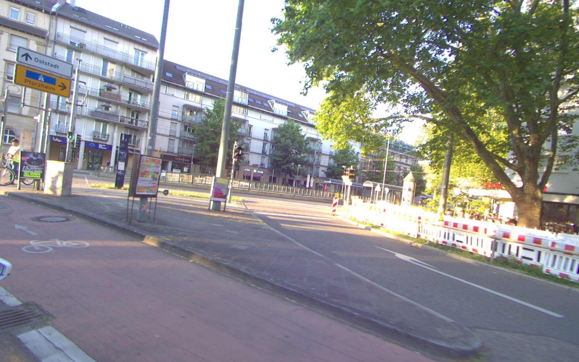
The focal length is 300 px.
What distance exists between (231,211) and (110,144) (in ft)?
129

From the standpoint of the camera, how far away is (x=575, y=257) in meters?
7.70

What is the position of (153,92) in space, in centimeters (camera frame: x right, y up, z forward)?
(-320, 216, 694)

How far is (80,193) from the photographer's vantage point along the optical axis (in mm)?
10931

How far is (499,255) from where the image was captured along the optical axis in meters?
9.40

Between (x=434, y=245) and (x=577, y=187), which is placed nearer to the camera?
(x=434, y=245)

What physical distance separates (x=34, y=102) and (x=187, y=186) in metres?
26.4

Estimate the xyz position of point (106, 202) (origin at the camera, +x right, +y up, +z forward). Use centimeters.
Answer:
(-574, -40, 925)

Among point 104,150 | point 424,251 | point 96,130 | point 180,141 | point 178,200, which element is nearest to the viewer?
point 424,251

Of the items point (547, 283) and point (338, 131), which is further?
point (338, 131)

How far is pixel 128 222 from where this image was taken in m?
6.77

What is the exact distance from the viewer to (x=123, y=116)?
43973 mm

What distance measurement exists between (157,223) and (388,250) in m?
6.56

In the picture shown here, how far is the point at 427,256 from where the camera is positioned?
9.18 meters

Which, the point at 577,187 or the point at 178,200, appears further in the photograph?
the point at 577,187

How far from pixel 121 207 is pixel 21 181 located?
20.2 ft

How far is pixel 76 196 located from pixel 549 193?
28.5 m

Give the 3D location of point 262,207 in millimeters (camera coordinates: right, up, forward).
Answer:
(-1739, -1072, 18371)

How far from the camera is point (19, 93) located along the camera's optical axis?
36.4 meters

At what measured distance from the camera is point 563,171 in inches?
900

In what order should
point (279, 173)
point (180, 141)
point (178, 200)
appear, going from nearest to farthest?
point (178, 200)
point (180, 141)
point (279, 173)

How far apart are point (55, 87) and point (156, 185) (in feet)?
21.4

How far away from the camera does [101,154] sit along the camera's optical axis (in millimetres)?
52675
